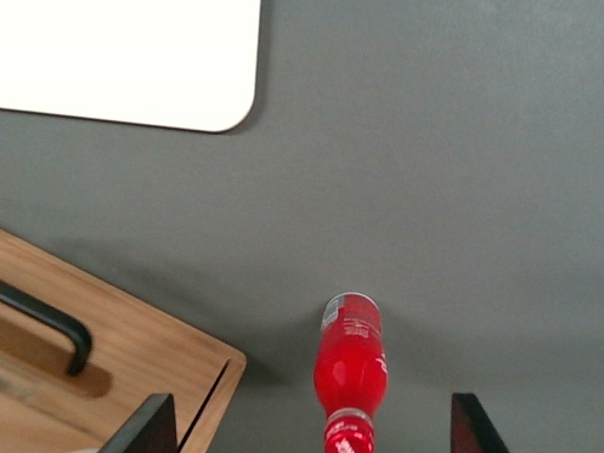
Checking the spot at (400,164) against the bottle at (351,384), the farther from the camera turns out to be the spot at (400,164).
The distance from the camera to the spot at (467,86) is 15 in.
A string stretched from the bottle at (351,384) to the spot at (574,401) would measure 11 in.
In camera coordinates, the spot at (500,77) has a depth of 15 in.
In this image, the depth of the spot at (574,401) is roughly 17 in.
The depth at the spot at (468,88) is 15 in.
